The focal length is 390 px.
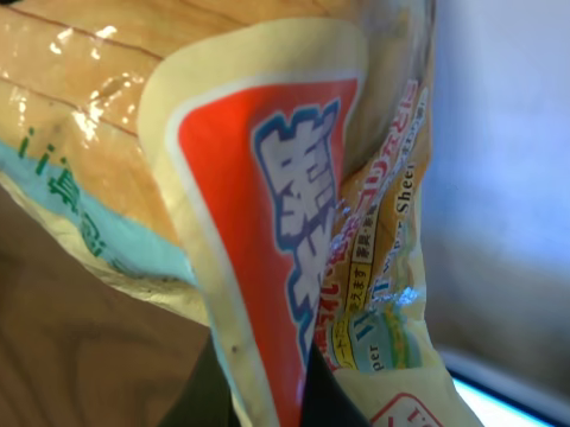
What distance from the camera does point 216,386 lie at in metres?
0.061

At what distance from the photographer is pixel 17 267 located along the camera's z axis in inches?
13.85

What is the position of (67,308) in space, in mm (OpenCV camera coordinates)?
(-182, 80, 306)

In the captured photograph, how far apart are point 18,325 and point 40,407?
0.283 feet

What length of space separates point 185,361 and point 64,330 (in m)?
0.109

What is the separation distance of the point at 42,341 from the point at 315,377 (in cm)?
30.0

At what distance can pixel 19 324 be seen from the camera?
296 millimetres

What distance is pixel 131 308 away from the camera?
0.986ft

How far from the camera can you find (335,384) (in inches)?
2.48

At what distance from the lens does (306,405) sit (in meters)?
0.059

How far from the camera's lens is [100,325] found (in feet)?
0.952

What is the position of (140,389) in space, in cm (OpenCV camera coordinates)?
(-9.5, 11.7, 24.7)

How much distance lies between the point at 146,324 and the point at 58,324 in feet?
0.247

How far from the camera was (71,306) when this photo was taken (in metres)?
0.307

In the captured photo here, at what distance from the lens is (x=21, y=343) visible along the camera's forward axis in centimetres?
28.2

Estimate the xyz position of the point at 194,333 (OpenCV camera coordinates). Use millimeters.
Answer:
(-67, 88, 278)
